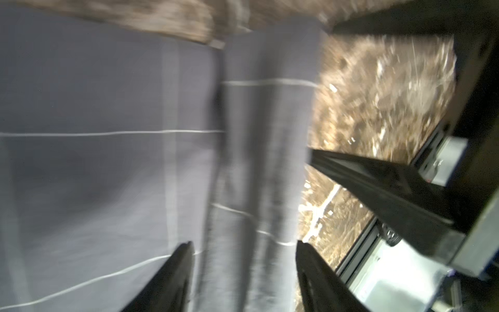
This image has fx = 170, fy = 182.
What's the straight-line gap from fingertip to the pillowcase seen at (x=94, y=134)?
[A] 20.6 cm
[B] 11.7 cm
B
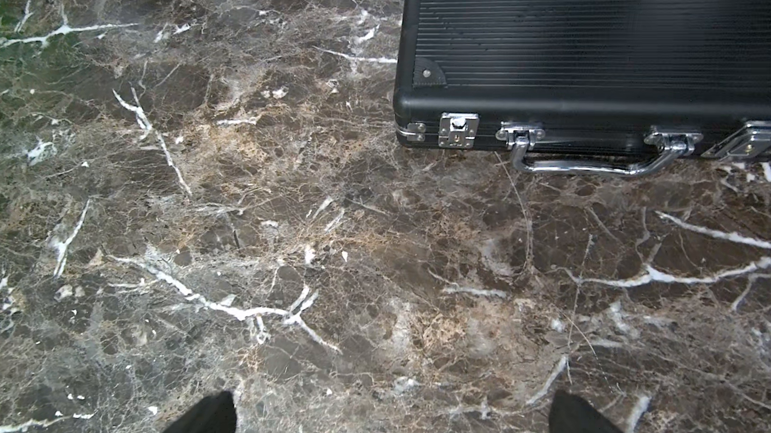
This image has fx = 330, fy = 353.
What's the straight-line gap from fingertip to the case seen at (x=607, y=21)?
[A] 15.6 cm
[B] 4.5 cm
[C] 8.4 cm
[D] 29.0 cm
D
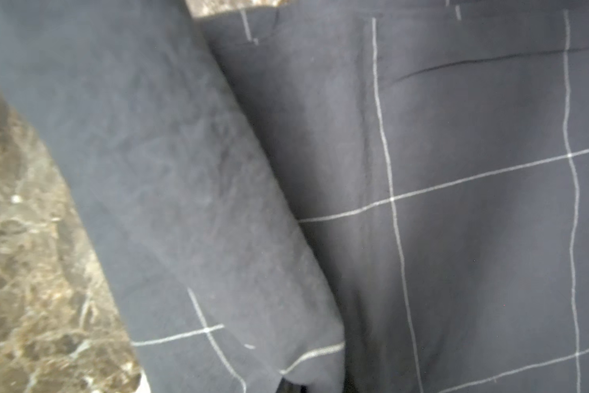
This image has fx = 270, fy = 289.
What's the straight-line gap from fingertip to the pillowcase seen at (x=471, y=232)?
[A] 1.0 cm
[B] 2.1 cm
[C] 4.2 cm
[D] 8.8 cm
D
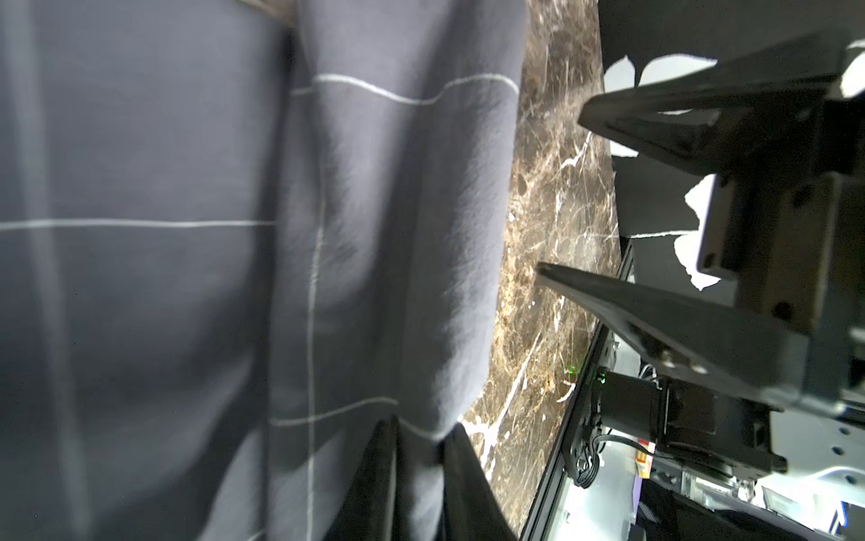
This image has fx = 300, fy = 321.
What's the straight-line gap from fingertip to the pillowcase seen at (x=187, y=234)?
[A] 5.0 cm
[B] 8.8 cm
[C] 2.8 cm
B
